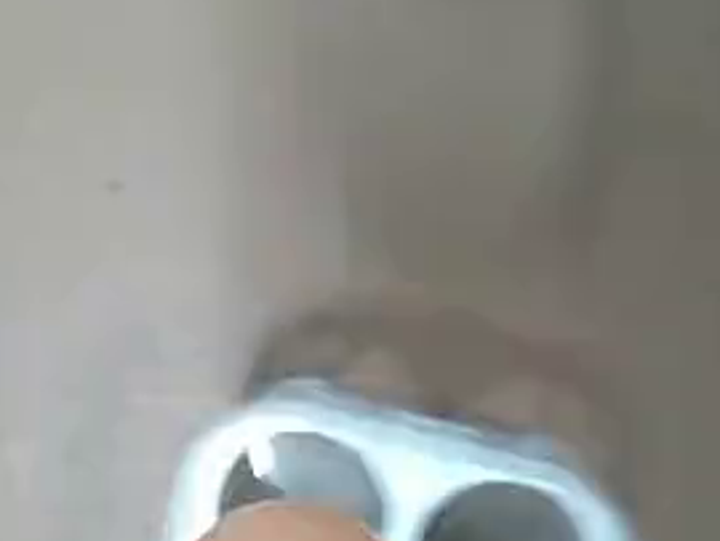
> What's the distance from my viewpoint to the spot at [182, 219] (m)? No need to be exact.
roughly 0.25 meters
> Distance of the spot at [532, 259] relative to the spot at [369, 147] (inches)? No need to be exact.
roughly 2 inches
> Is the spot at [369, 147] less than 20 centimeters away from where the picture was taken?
no
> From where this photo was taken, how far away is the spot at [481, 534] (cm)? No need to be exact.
roughly 23 centimeters
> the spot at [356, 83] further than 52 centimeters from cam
no
